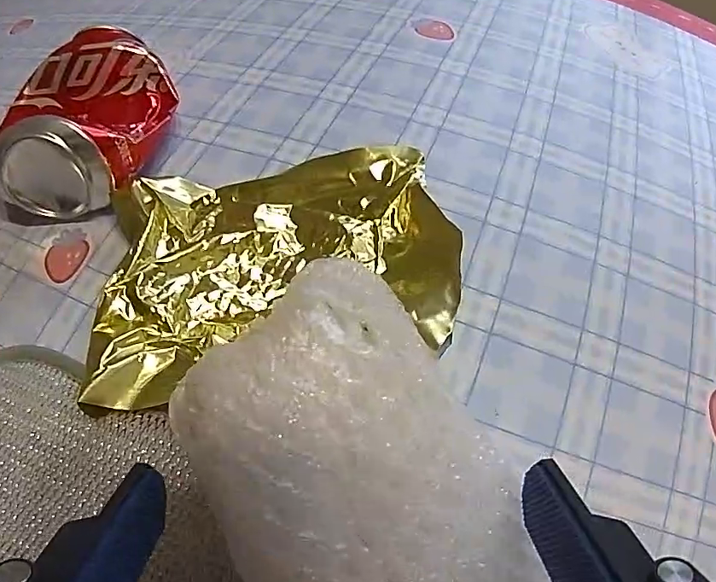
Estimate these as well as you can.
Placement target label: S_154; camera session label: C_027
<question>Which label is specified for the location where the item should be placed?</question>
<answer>S_154</answer>
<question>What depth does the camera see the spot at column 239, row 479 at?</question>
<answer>3.8 inches.</answer>
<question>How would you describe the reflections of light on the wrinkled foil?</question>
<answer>Bright, shiny highlights</answer>
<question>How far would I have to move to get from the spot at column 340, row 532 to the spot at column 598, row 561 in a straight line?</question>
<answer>1.9 inches.</answer>
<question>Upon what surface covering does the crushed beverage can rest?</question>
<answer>A checked tablecloth</answer>
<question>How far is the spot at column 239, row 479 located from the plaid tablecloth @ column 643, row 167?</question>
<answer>9.8 inches.</answer>
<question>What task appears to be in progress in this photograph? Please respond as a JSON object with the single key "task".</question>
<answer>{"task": "picking up or moving a whitish, translucent object with a two-fingered gripper"}</answer>
